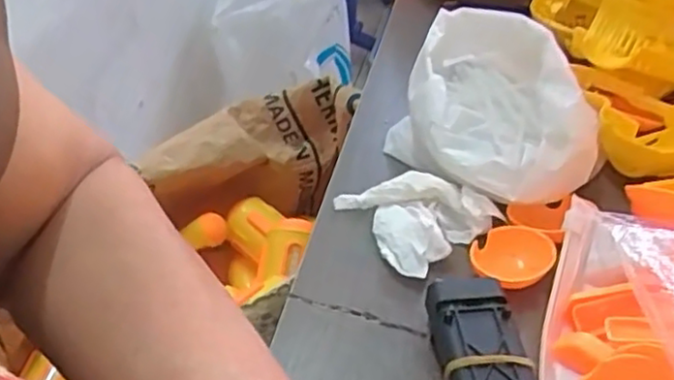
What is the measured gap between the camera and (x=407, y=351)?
31.1cm

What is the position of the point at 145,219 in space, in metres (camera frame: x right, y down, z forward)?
(-0.075, 0.012, 0.270)

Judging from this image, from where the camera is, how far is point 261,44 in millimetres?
1394

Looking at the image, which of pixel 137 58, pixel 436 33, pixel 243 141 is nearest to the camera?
pixel 436 33

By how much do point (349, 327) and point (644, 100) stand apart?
0.258m

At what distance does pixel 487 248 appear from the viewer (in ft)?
1.157

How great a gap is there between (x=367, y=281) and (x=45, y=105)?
0.169m

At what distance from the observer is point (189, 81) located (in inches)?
48.37

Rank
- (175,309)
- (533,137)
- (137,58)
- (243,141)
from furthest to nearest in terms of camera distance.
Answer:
(137,58) > (243,141) > (533,137) > (175,309)

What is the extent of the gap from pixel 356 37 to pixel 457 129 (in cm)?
175.1

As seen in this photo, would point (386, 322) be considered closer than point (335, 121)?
Yes

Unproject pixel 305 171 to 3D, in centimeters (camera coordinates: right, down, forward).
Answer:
(-3.5, -2.1, 76.7)

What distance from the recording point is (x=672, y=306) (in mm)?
253

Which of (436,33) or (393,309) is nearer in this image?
(393,309)

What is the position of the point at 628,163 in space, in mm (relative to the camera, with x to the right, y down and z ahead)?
(167, -16, 411)

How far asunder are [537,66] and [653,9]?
13.5 cm

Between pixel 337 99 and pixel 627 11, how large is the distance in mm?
319

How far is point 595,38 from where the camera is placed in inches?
18.61

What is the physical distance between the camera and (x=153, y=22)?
4.062 feet

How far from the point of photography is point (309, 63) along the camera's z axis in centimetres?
150.6

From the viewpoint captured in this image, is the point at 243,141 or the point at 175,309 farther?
the point at 243,141

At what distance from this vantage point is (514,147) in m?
0.379

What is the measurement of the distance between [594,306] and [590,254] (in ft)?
0.134
